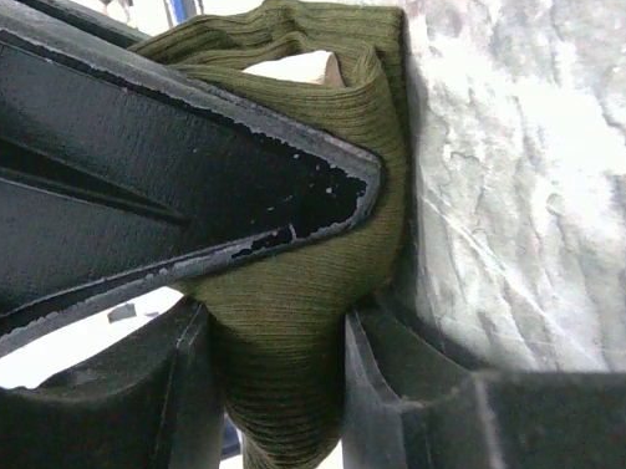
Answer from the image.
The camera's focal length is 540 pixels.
How far does the point at (x=260, y=419) sit from the point at (x=14, y=340) in centimetres? 5.0 cm.
How far does the point at (x=91, y=289) sit from the point at (x=513, y=152) in centimetres? 7.9 cm.
How far does the point at (x=103, y=352) sit from the point at (x=398, y=465) in centimetres? 5.6 cm.
